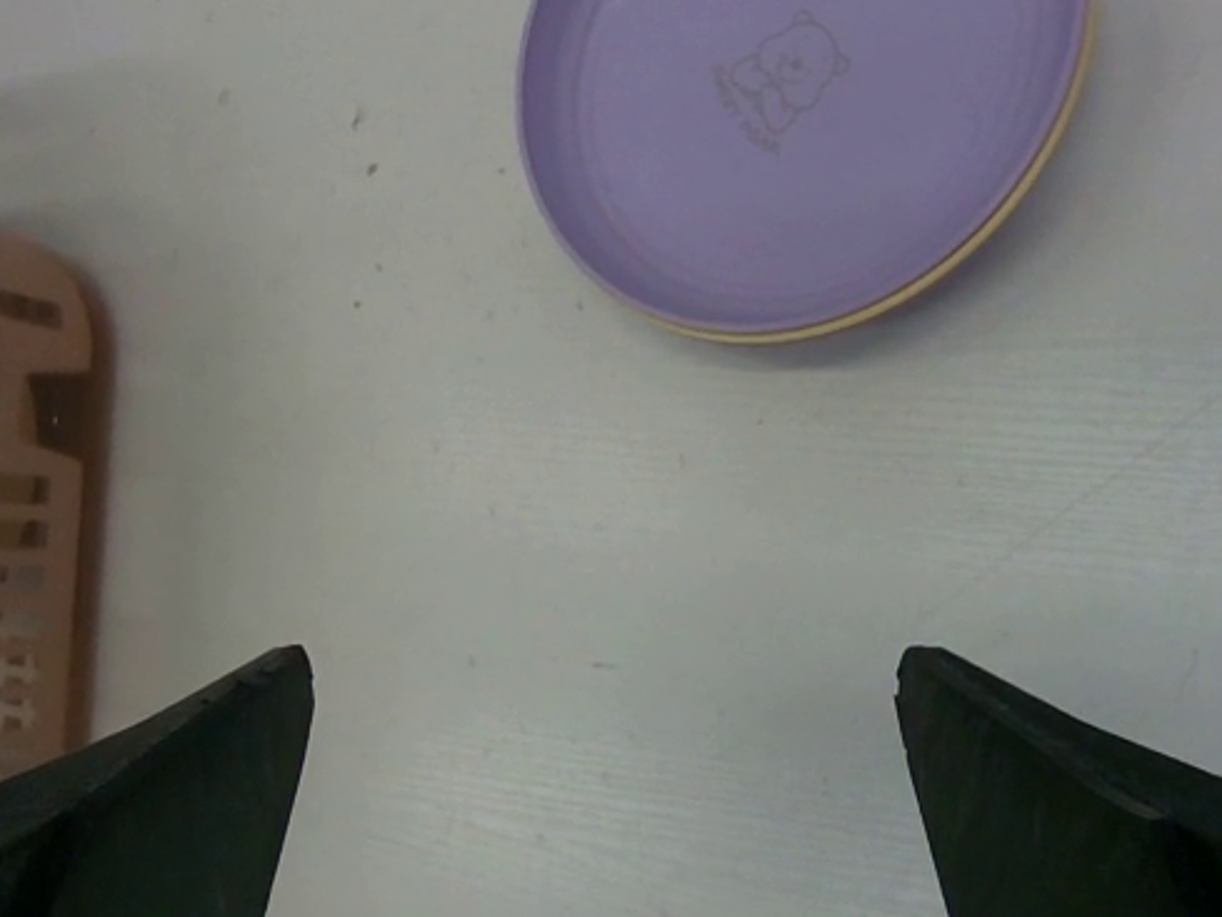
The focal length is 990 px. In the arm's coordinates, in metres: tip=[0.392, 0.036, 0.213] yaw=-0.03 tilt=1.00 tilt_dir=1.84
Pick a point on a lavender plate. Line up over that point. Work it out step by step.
Lavender plate: pixel (803, 113)
Going straight down, the gripper lands at: (870, 632)
Error right in the image: about -0.015 m
Error up in the image: about 0.192 m
Image right, in the arm's axes = (cos(yaw), sin(yaw)) = (cos(-0.03), sin(-0.03)) = (1.000, -0.030)
Image up, in the arm's axes = (-sin(yaw), cos(yaw)) = (0.030, 1.000)
Move = error right * image right + error up * image up = -0.015 * (1.000, -0.030) + 0.192 * (0.030, 1.000) = (-0.009, 0.192) m
New position = tip + move = (0.392, 0.036) + (-0.009, 0.192) = (0.383, 0.228) m
Length of the move = sqrt((-0.009)^2 + 0.192^2) = 0.192 m
Lined up before the move (within 0.02 m)? 0.192 >= 0.02, so no
